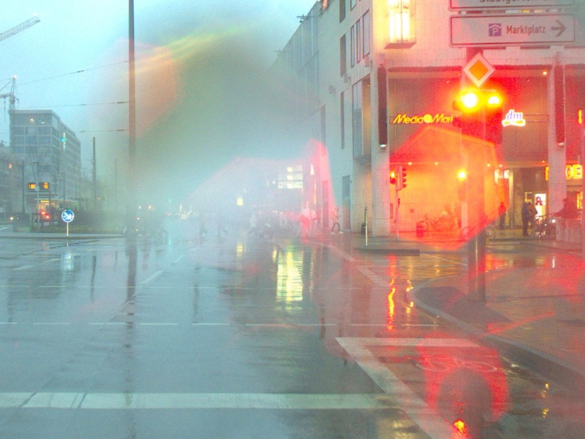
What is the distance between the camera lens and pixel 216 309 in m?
59.7

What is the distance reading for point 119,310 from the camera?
4181 cm

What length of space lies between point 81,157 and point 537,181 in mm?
34665

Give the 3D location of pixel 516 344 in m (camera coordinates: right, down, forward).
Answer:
(2.45, 1.31, 9.42)

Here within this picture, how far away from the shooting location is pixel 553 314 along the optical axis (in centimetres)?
1193

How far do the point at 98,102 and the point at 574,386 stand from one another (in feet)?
121

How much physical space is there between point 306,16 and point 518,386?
26.5 feet

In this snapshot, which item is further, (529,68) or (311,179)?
(311,179)

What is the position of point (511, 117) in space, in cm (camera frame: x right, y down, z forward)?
(1262, -561, 4946)

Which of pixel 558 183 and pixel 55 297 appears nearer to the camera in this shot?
pixel 55 297

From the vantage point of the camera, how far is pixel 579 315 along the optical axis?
11870mm

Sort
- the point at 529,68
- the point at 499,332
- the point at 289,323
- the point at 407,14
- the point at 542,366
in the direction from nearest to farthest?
the point at 542,366, the point at 499,332, the point at 407,14, the point at 529,68, the point at 289,323

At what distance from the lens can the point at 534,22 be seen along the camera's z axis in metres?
13.7

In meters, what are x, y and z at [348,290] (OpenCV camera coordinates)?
(3.94, 4.76, 59.89)

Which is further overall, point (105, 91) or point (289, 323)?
point (289, 323)

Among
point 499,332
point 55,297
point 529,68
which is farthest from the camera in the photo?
point 529,68

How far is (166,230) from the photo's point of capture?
46958 mm

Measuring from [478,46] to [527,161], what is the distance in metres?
41.9

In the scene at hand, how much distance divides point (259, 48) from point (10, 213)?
24.4 m

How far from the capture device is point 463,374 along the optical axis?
7920mm

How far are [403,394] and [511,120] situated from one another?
44392 millimetres

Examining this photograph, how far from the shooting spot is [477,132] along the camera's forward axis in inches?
1928

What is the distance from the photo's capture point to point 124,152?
138ft
